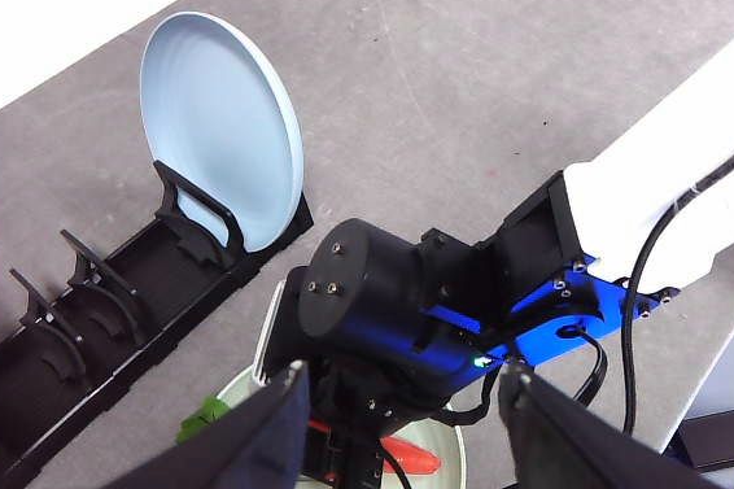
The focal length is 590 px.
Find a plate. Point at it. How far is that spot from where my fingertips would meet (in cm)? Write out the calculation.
Where the fingertips would meet: pixel (406, 380), depth ≈ 13.3 cm
Plate: pixel (217, 108), depth ≈ 50.5 cm
Ahead = object depth - fingertip depth = 50.5 - 13.3 = 37.2 cm
Right of the fingertips ≈ -16.2 cm
Down from the fingertips ≈ -15.8 cm
Total distance = √(ahead² + right² + down²) = √(37.2² + (-16.2)² + (-15.8)²) = 43.5 cm
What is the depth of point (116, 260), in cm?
53.7
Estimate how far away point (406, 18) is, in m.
0.729
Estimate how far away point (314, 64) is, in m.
0.694
